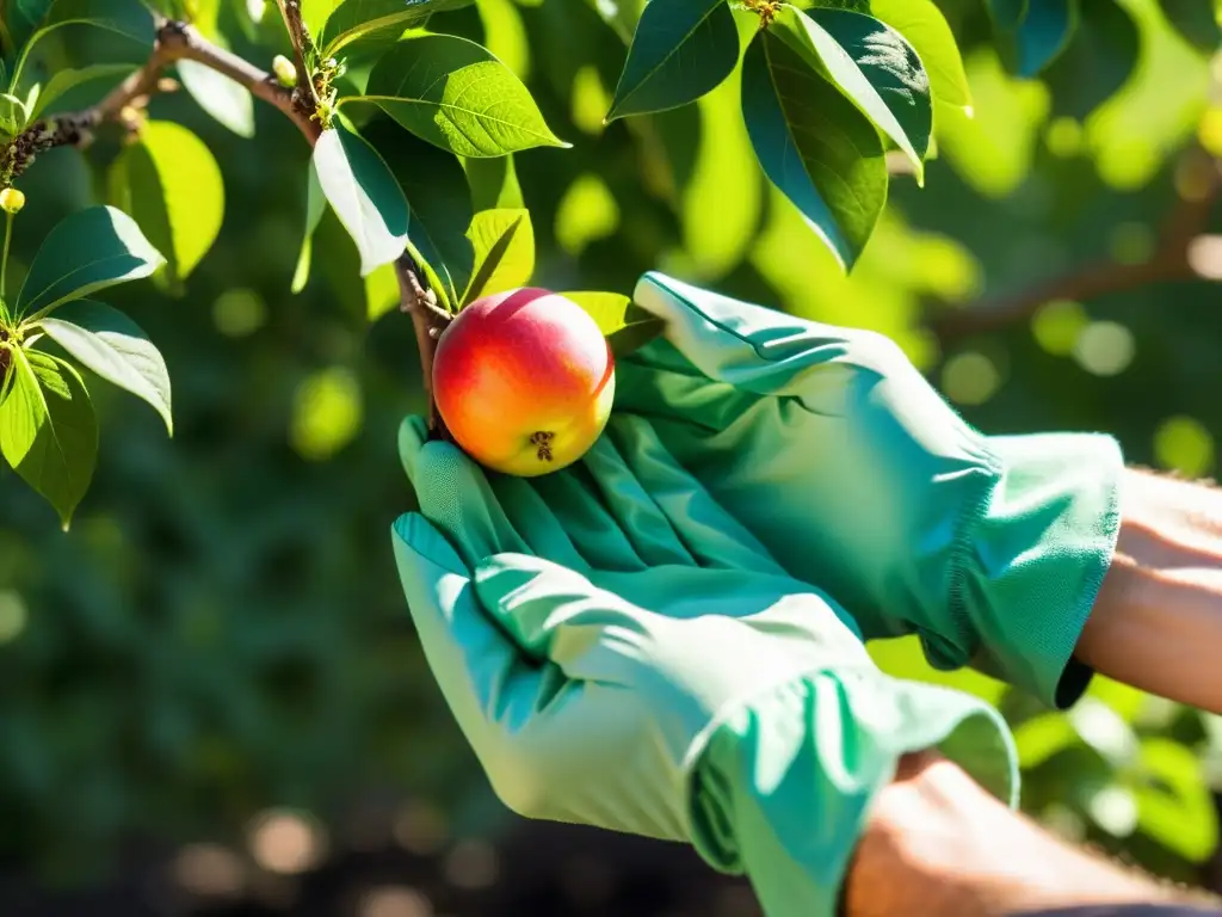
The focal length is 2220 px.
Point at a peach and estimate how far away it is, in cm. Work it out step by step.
Location: (523, 380)
Opposite edges: (494, 295), (553, 468)
Apparent size = √((553 - 494)² + (468 - 295)²) = 183 px
Real size ≈ 6.3 cm
Distance = focal length · real size / apparent size = 2220 · 6.3 / 183 = 76.4 cm
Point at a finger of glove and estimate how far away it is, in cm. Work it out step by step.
Location: (740, 338)
Opposite edges: (634, 301), (843, 357)
Apparent size = √((843 - 634)² + (357 - 301)²) = 216 px
Real size ≈ 7.6 cm
Distance = focal length · real size / apparent size = 2220 · 7.6 / 216 = 78.1 cm
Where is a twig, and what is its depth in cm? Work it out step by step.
Location: (424, 328)
Opposite edges: (409, 253), (444, 439)
Apparent size = √((444 - 409)² + (439 - 253)²) = 189 px
Real size ≈ 6.5 cm
Distance = focal length · real size / apparent size = 2220 · 6.5 / 189 = 76.3 cm
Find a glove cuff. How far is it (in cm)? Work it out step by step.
Location: (1038, 558)
Opposite edges: (1017, 684), (1061, 434)
Apparent size = √((1061 - 1017)² + (684 - 434)²) = 254 px
Real size ≈ 8.9 cm
Distance = focal length · real size / apparent size = 2220 · 8.9 / 254 = 77.8 cm
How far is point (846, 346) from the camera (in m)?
0.789
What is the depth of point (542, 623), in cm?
71.6
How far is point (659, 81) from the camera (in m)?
0.704
